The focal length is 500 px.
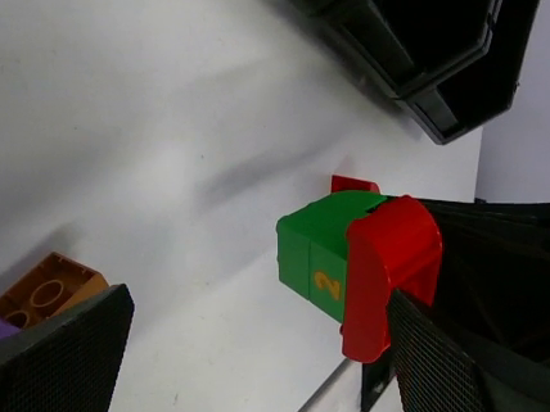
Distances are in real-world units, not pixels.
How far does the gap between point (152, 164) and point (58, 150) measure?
0.154 ft

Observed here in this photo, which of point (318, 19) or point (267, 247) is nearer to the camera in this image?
point (318, 19)

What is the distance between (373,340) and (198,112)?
0.136 meters

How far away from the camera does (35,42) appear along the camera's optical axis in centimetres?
17.9

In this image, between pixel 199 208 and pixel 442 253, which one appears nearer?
pixel 442 253

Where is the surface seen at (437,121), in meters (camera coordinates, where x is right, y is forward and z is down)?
(0.136, 0.424, -0.071)

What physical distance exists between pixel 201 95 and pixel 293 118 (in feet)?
0.265

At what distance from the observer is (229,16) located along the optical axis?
9.93 inches

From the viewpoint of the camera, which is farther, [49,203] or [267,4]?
[267,4]

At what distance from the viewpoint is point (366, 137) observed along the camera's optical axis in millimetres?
399

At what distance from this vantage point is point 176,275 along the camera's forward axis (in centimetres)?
25.8

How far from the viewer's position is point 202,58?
24.3 centimetres

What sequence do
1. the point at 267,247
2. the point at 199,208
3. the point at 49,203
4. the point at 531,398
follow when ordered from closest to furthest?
1. the point at 531,398
2. the point at 49,203
3. the point at 199,208
4. the point at 267,247

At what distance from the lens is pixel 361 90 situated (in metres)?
0.375

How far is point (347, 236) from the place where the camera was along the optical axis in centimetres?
17.5

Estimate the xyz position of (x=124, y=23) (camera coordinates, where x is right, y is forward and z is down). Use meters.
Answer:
(-0.061, 0.206, -0.073)

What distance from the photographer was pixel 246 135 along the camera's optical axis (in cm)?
28.1

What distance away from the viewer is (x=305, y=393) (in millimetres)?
404

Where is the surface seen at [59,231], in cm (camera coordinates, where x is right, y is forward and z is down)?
(-8.6, 19.9, 1.0)

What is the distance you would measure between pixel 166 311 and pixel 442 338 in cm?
18.1

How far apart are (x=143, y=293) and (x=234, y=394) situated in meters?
0.121

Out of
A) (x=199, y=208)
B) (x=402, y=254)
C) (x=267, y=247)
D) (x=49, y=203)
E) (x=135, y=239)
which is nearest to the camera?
(x=402, y=254)
